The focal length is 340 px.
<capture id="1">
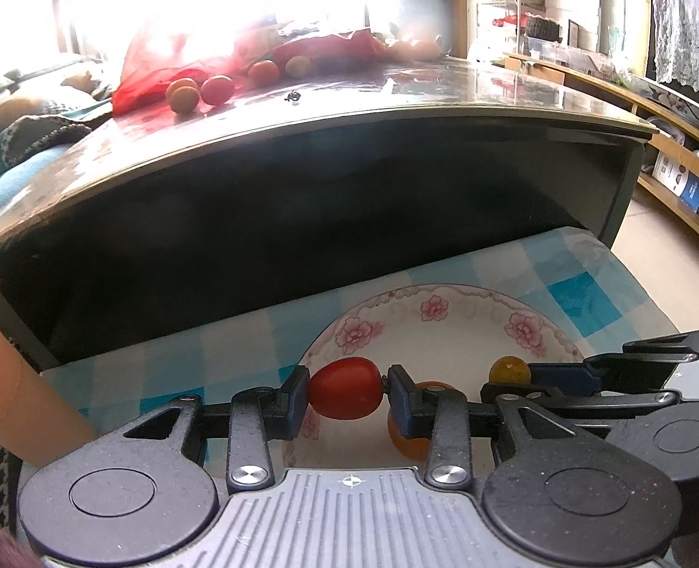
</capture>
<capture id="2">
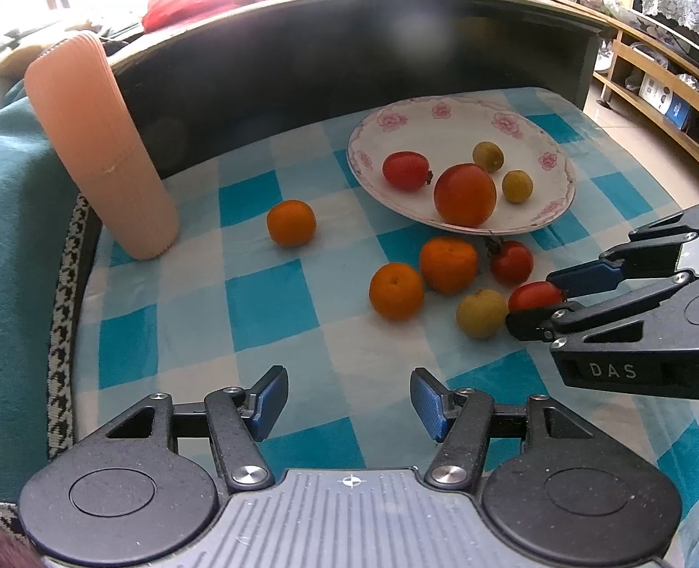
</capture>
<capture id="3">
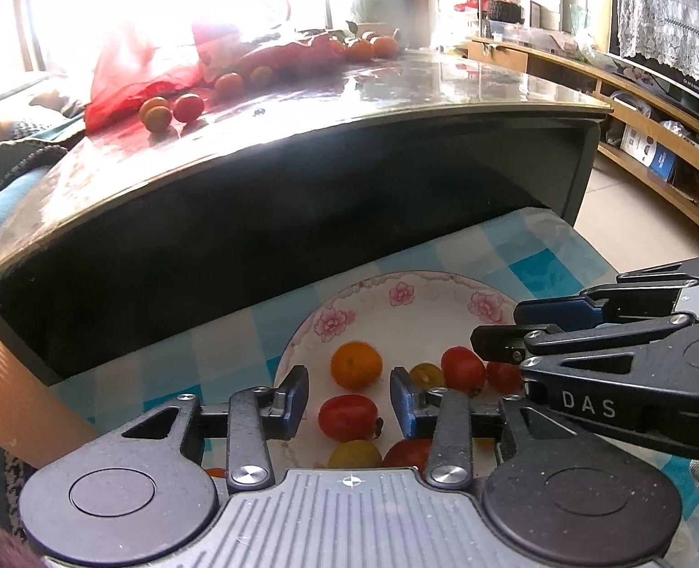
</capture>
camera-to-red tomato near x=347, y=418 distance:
17.7 cm
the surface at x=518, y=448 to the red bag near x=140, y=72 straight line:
65.9 cm
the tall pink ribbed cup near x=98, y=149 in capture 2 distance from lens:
15.7 cm
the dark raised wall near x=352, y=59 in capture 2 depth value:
26.7 cm
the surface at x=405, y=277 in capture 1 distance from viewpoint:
25.6 cm
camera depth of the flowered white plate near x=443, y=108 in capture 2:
28.4 cm
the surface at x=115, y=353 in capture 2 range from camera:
19.4 cm
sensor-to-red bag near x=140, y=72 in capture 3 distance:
41.0 cm
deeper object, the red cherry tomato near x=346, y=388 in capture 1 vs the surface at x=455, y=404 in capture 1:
the red cherry tomato near x=346, y=388 in capture 1
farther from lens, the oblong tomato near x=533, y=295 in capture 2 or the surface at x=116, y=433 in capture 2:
the oblong tomato near x=533, y=295 in capture 2
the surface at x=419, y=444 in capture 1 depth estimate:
15.5 cm
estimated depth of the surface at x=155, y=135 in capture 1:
19.3 cm
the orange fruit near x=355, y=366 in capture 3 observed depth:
20.2 cm
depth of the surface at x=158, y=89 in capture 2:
22.6 cm
